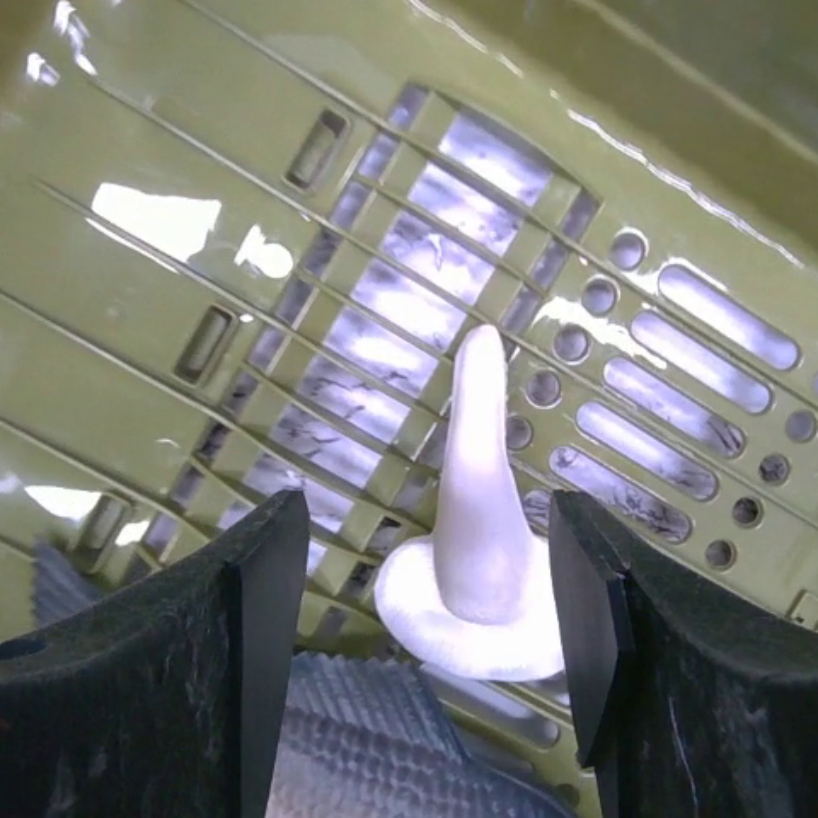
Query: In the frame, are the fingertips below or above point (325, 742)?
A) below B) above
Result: B
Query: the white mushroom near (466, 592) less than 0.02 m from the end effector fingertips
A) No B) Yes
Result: A
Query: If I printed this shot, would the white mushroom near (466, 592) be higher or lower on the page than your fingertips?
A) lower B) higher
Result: A
